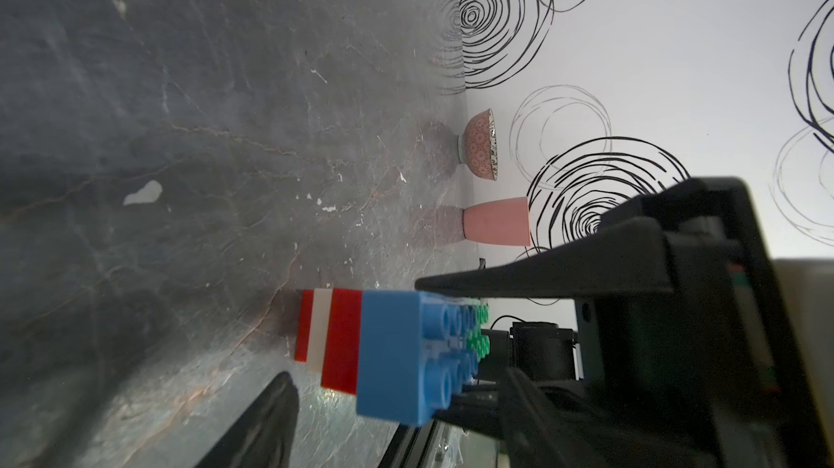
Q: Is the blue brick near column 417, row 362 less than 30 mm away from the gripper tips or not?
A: Yes
